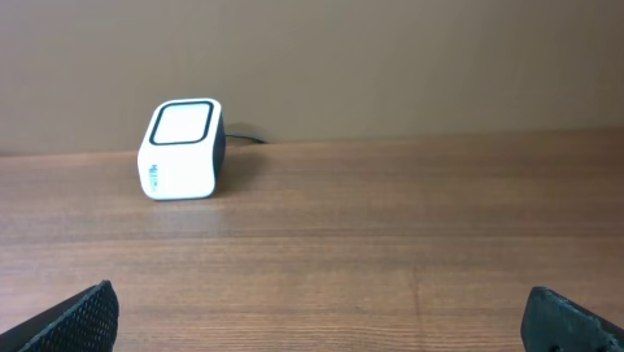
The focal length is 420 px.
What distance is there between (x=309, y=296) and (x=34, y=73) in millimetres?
537

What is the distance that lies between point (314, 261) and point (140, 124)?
393 millimetres

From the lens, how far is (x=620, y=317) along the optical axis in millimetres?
318

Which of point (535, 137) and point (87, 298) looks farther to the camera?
point (535, 137)

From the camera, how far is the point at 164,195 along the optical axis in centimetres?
51.2

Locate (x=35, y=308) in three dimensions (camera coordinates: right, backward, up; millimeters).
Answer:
(-237, -370, -113)

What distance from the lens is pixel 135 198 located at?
1.739 feet

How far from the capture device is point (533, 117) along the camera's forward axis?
61.9cm

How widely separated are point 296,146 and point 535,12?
37.8 cm

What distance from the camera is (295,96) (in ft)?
2.02

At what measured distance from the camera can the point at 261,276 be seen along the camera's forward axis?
0.39 metres

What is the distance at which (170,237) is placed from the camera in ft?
1.48

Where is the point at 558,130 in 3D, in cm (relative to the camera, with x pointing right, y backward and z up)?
(37.3, -62.4, 6.9)

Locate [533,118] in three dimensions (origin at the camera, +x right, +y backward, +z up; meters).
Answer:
(0.334, -0.620, 0.086)

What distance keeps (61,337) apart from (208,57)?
1.834 feet

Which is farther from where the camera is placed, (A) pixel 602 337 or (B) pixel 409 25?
(B) pixel 409 25

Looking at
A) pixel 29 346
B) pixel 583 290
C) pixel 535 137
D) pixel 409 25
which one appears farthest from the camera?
pixel 535 137

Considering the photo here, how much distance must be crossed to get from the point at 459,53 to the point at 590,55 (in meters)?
0.19

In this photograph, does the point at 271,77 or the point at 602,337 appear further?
the point at 271,77

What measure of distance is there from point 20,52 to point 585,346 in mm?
729

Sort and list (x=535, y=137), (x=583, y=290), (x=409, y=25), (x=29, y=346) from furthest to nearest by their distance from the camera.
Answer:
(x=535, y=137) > (x=409, y=25) > (x=583, y=290) > (x=29, y=346)

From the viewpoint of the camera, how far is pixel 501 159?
1.820ft

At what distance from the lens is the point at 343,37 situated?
570mm
